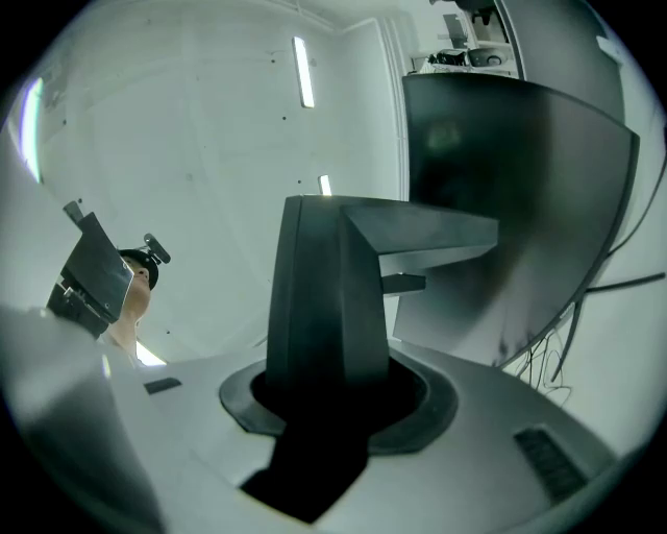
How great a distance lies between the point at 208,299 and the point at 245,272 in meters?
0.683

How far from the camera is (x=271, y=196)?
89.77 inches

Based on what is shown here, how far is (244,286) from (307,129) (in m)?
2.872

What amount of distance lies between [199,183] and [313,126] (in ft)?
6.912

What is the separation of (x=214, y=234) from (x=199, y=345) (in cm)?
173.7

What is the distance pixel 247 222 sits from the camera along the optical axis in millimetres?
2110

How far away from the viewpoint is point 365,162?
2.937 m

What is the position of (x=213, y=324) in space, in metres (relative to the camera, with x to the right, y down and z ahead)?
(-1.898, 0.935, 1.988)

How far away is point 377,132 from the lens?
241.0cm

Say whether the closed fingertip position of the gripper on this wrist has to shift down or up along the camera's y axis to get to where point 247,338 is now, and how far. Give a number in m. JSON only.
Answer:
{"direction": "down", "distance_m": 1.319}

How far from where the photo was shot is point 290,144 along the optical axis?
215.5cm

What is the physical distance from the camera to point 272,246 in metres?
2.563

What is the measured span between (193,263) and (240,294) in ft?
2.852

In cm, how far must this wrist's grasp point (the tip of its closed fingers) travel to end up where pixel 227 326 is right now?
290.7

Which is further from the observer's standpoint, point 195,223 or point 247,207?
point 247,207

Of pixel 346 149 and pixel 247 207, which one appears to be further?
pixel 346 149

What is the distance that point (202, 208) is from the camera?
5.159ft

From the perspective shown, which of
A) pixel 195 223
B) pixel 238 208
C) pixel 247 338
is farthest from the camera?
pixel 247 338

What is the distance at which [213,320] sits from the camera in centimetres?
198.5

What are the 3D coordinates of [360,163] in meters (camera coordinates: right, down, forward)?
(0.518, -2.166, 3.011)

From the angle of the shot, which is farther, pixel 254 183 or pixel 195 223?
pixel 254 183

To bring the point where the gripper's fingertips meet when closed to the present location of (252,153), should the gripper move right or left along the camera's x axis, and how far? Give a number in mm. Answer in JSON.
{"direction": "left", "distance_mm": 1174}

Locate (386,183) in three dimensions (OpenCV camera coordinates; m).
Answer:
(1.055, -1.709, 3.009)

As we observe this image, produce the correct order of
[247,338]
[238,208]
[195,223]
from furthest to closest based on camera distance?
[247,338] > [238,208] > [195,223]

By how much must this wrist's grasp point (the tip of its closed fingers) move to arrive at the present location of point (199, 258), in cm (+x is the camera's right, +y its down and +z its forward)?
(-179.2, -13.7, 159.2)

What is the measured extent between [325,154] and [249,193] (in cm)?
165.1

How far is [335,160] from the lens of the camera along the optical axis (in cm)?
285.9
